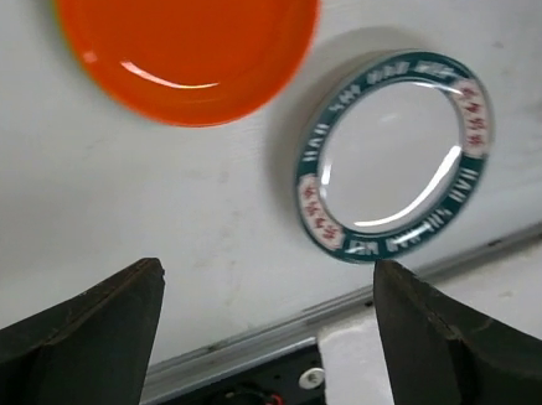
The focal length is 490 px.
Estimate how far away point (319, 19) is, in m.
0.333
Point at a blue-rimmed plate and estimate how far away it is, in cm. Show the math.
Location: (395, 150)
Edge pixels: (311, 237), (474, 74)
Size in the image = sqrt((474 - 311)**2 + (237 - 74)**2) = 231 px
Real size ~ 17.6 cm
Depth = focal length * real size / size in the image = 490 * 17.6 / 231 = 37.3 cm
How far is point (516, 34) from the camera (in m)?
0.397
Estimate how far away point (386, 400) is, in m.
0.583
